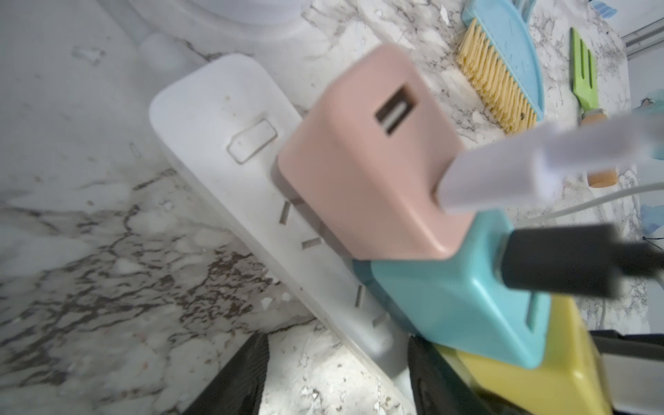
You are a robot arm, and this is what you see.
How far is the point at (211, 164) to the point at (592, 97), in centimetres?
43.9cm.
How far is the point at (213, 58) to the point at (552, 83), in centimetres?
32.0cm.
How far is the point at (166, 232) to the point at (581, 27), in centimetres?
48.9cm.
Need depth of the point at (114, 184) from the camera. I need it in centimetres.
7.5cm.
